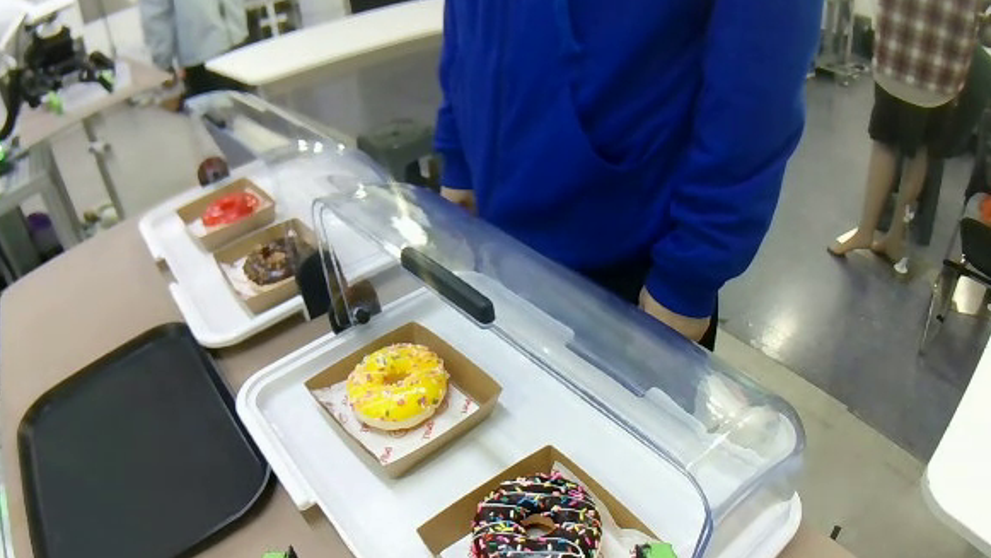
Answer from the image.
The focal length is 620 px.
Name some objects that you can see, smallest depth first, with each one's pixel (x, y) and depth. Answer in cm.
1. yellow frosted donut: [394, 386], 55.2 cm
2. brown cardboard box: [468, 377], 56.5 cm
3. brown cardboard box: [266, 297], 69.4 cm
4. brown chocolate donut: [273, 261], 73.9 cm
5. white plastic tray: [200, 290], 74.0 cm
6. red frosted donut: [231, 209], 84.0 cm
7. brown cardboard box: [193, 210], 89.3 cm

